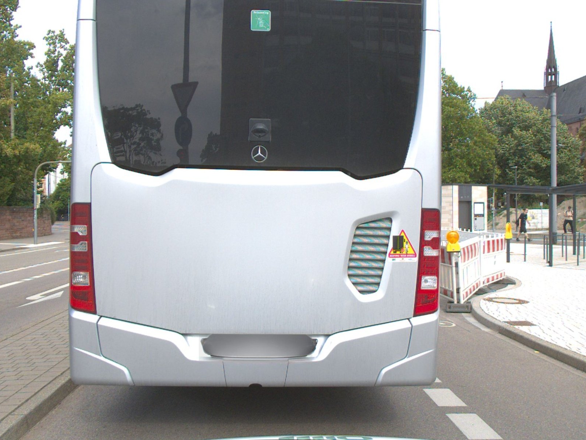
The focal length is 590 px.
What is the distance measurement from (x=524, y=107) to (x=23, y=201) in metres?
60.9

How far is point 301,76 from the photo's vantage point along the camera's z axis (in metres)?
3.77

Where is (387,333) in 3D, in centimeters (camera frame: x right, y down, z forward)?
(61, 69, 381)

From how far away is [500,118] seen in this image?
78.2m

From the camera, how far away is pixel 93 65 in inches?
147

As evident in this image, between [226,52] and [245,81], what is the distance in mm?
215

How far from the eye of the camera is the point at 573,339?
7133 mm

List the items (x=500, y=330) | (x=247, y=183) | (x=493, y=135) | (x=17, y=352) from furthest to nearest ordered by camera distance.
(x=493, y=135) > (x=500, y=330) > (x=17, y=352) > (x=247, y=183)

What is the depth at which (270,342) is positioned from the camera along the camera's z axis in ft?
12.4

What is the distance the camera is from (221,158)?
377 cm

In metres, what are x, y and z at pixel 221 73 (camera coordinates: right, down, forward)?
(-0.45, -0.89, 3.77)

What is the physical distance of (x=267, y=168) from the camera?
3.86 meters

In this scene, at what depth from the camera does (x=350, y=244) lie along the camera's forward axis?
380 centimetres

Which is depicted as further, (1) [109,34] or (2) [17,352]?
(2) [17,352]

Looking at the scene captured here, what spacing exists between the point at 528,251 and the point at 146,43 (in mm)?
23613

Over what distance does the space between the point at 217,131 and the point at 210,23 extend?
0.67m

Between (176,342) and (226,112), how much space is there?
144 cm

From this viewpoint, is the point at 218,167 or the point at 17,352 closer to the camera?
the point at 218,167

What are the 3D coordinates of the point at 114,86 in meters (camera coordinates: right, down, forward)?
(-1.15, -0.82, 3.81)

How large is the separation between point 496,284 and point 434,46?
10.2 meters

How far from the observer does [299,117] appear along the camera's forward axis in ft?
12.4

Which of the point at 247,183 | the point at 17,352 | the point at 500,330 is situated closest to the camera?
the point at 247,183

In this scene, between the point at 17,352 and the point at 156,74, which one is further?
the point at 17,352
